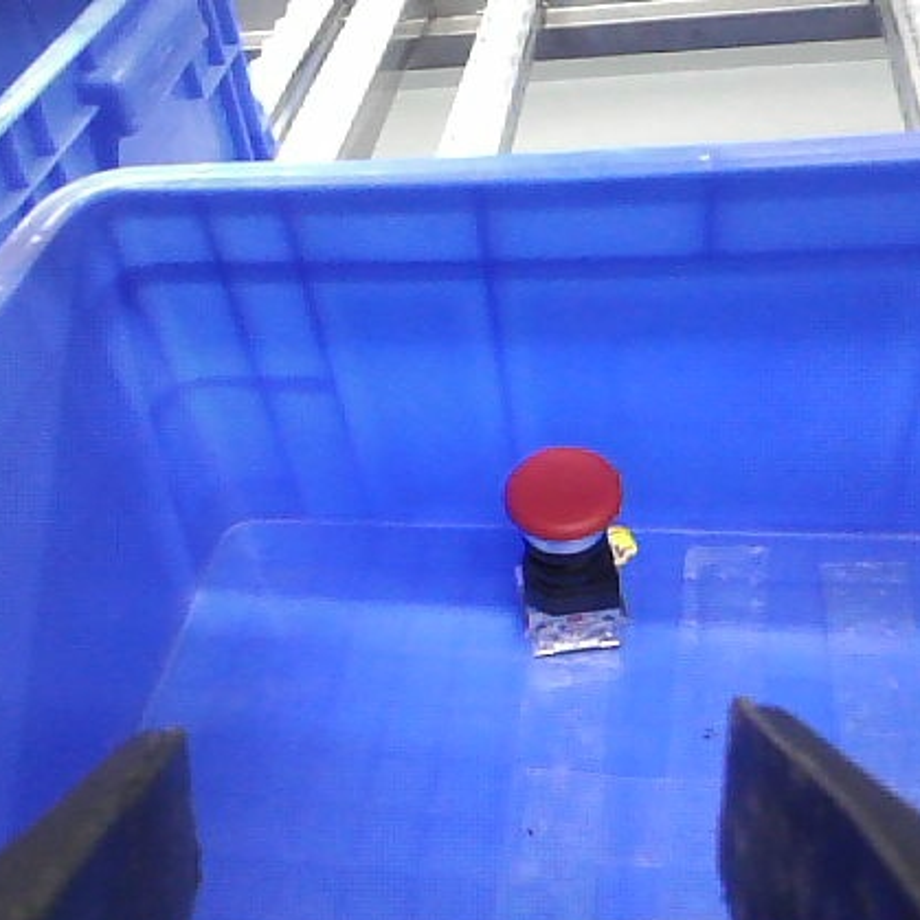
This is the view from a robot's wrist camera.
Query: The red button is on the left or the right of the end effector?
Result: Right
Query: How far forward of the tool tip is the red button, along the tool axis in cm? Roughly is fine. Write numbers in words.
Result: Twenty-two centimetres
